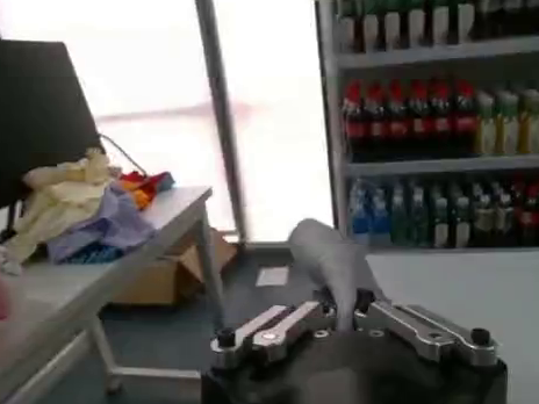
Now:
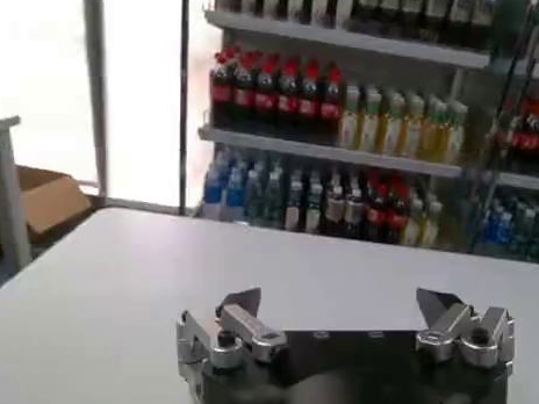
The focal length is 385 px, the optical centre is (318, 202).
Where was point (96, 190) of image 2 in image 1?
[237, 238]
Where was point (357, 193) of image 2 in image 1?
[506, 198]
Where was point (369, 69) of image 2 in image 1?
[488, 71]
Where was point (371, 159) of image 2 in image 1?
[519, 162]
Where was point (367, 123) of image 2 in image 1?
[507, 126]
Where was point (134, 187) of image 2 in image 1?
[269, 229]
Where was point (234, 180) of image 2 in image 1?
[378, 208]
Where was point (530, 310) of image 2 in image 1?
out of view
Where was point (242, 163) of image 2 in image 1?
[380, 190]
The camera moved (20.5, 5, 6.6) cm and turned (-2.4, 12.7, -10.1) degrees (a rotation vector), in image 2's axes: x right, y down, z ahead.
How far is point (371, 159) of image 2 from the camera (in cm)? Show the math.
Same point in image 1: (519, 162)
Lens distortion: small
With the camera's turn undone = (519, 162) rotated by (2.4, -12.7, 10.1) degrees = (426, 176)
Parallax in x = 426 - 371 = 55 px
Pixels from centre = 426 - 318 = 108 px
Depth = (focal length · move right - pixels from centre · move ahead) / parallax = (385 · 20.5 - 108 · 6.6) / 55 = (7892.5 - 712.8) / 55 = 7179.7 / 55 = 130.5 cm
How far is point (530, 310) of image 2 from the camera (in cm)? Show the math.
Same point in image 1: out of view, so can't triangulate
Depth by eye ≈ 47.5 cm
